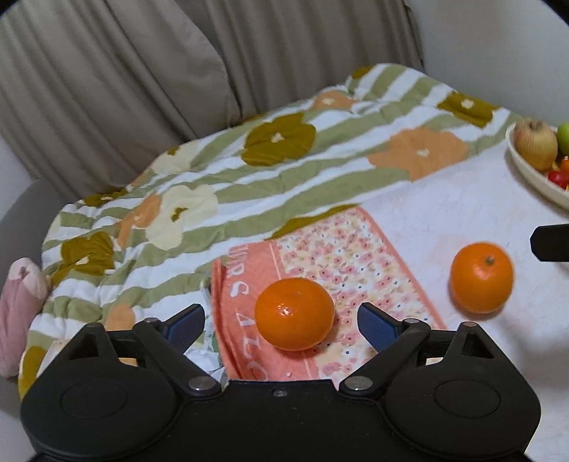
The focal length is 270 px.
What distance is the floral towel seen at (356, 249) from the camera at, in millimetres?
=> 260 mm
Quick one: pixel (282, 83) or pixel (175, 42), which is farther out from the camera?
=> Pixel (282, 83)
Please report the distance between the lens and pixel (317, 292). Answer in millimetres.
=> 202 mm
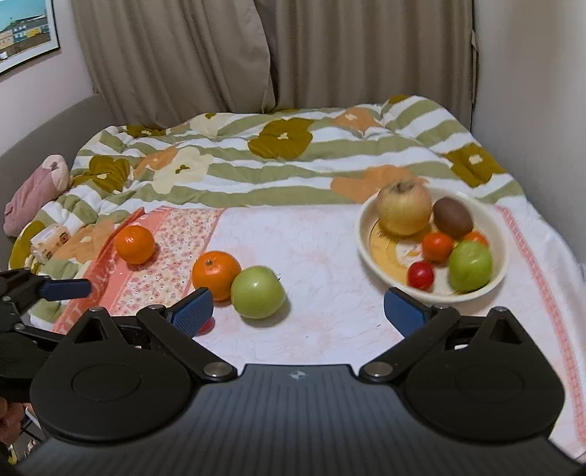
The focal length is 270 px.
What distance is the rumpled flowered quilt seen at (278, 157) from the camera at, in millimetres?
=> 957 mm
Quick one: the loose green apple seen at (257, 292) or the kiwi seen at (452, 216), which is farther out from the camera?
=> The kiwi
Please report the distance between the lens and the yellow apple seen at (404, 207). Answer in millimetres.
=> 302 mm
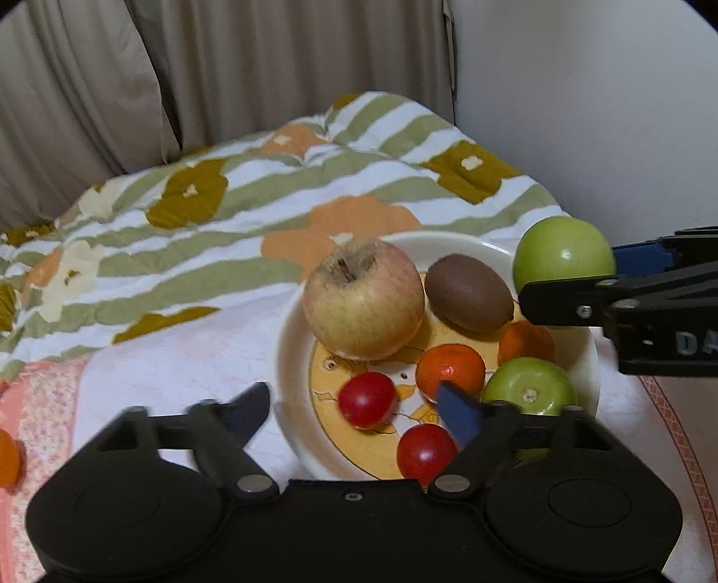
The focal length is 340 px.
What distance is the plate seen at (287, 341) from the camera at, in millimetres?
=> 206 mm
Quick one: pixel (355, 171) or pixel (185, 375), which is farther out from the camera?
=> Pixel (355, 171)
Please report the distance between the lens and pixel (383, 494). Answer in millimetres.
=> 60 mm
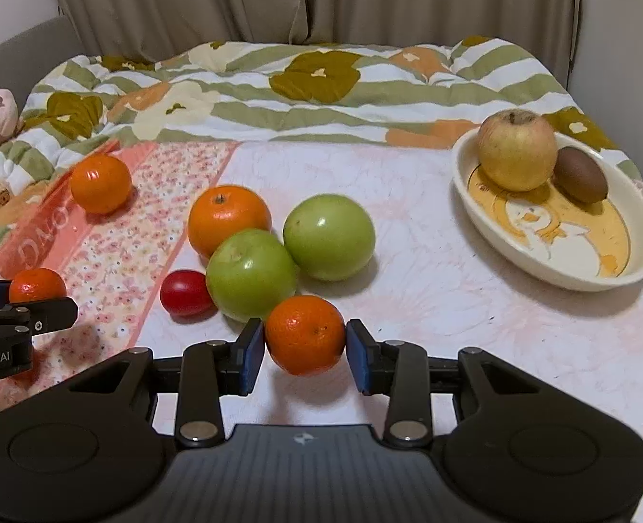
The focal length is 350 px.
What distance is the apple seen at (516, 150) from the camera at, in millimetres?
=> 238 mm
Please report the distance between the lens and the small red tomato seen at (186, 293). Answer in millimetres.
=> 209 mm
